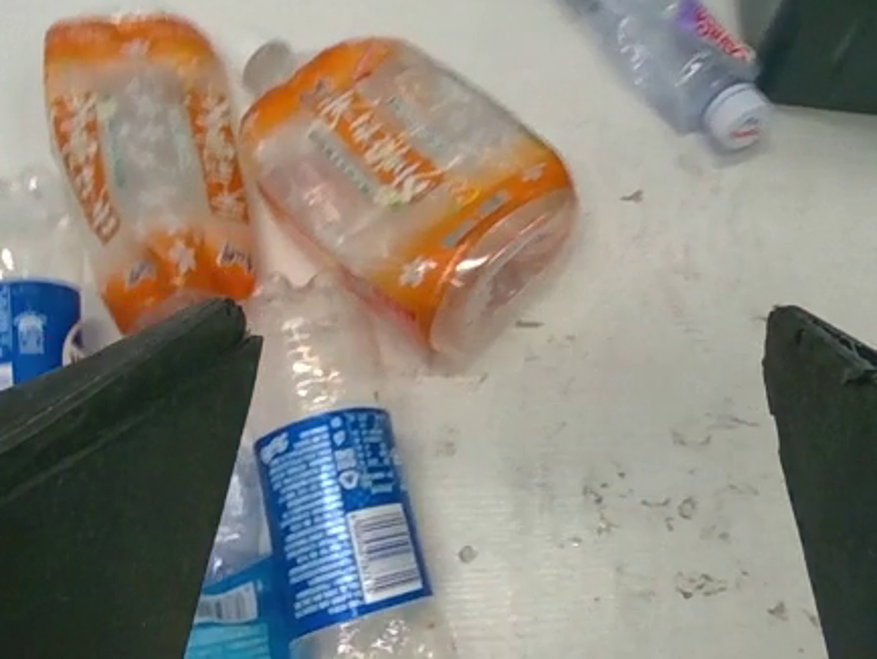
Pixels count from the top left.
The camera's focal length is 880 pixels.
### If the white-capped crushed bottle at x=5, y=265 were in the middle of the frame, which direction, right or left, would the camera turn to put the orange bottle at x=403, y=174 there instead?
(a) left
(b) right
(b)

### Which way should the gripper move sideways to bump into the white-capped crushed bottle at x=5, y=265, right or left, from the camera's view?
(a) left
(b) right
(a)

